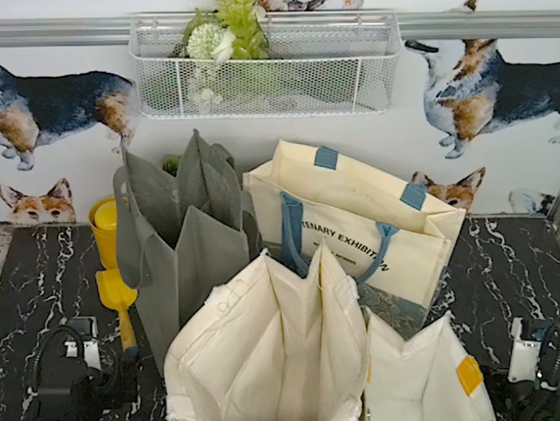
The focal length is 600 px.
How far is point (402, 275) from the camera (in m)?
0.94
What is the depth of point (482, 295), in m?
1.13
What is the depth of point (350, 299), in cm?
76.3
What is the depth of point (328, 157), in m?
1.02
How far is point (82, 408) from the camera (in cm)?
76.4
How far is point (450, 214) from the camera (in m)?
0.93
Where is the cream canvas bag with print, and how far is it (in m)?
(267, 369), 0.931 m
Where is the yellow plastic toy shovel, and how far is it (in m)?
(119, 292), 1.123 m
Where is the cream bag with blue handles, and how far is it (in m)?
(393, 236), 0.904 m
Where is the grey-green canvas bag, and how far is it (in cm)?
(186, 223), 85.2 cm
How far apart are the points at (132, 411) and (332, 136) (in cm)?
61.1
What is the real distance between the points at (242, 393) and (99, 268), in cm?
42.8
